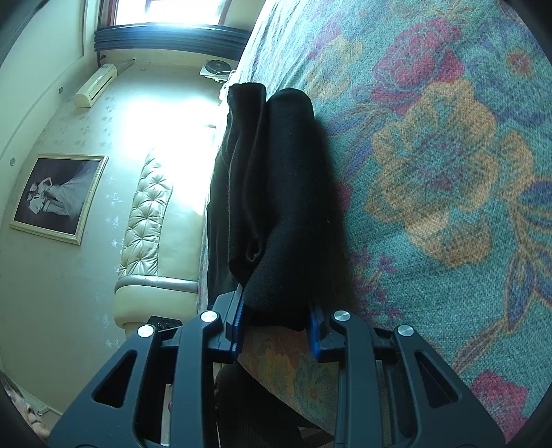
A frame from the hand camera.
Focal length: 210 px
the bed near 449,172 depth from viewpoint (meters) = 0.06
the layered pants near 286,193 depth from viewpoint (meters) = 0.11
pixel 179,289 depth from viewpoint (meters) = 1.08
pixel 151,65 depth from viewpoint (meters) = 2.19
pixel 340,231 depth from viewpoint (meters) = 0.12
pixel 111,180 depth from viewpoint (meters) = 1.49
